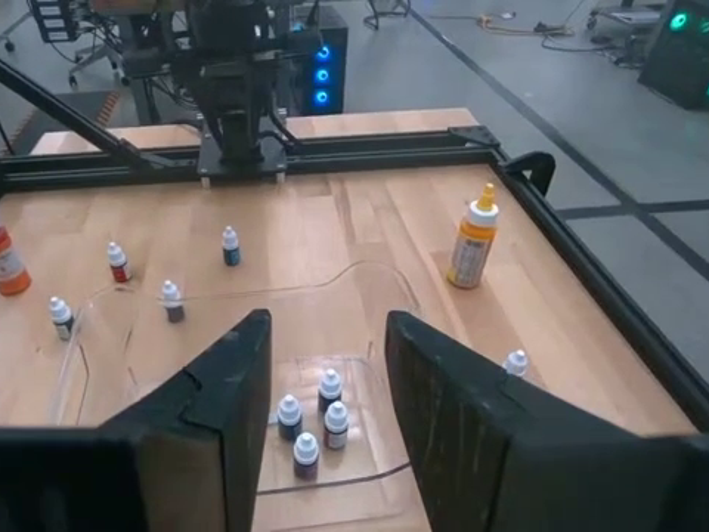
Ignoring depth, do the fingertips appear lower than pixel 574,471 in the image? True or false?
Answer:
false
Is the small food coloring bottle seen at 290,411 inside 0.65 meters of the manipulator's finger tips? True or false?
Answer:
true
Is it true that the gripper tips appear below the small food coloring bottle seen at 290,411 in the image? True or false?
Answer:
false
